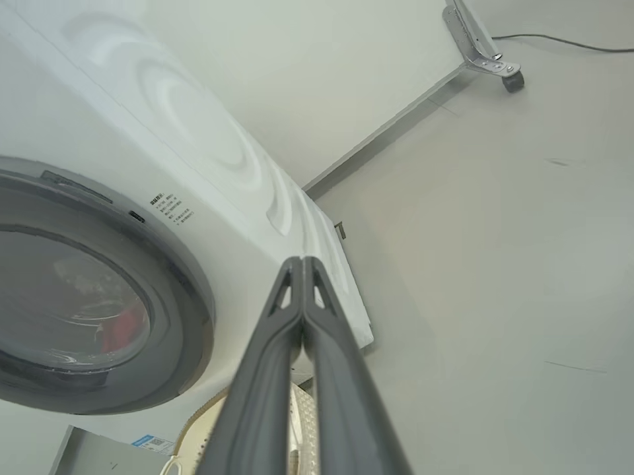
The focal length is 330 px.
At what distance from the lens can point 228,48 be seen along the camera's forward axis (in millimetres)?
817

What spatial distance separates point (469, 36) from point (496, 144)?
351 mm

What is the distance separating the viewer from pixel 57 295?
19.62 inches

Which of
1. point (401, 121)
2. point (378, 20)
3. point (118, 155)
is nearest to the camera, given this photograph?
point (118, 155)

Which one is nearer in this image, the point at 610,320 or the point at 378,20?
the point at 610,320

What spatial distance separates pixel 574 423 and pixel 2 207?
2.248ft

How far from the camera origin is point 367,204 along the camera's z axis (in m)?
0.954

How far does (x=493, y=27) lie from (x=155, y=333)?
136.8 cm

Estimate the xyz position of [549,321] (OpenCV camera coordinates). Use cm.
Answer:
(32.7, 11.9, 47.4)

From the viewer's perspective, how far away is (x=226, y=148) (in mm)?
581

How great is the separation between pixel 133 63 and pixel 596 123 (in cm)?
81.1

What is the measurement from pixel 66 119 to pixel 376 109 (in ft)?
2.724

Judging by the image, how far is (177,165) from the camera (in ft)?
1.244

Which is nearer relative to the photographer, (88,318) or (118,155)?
(118,155)

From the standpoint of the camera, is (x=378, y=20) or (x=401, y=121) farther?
(x=401, y=121)

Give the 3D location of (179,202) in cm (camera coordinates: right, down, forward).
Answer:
(-16.3, -4.3, 38.1)

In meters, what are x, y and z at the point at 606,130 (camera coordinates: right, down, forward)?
(0.525, -0.194, 0.632)

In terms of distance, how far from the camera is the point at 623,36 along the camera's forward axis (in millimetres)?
755

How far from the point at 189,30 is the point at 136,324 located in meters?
0.686

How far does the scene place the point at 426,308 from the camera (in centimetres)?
61.0

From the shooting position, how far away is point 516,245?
1.931 ft

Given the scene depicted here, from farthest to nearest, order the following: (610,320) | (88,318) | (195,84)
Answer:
1. (195,84)
2. (88,318)
3. (610,320)

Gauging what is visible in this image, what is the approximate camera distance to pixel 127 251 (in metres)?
0.372
